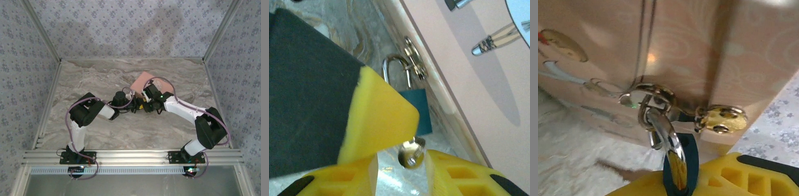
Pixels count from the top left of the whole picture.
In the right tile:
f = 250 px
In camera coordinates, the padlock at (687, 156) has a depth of 81 mm.
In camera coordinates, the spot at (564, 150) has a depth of 152 mm.
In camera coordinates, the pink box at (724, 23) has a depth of 47 mm.
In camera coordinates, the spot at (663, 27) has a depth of 53 mm.
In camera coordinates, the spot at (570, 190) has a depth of 173 mm.
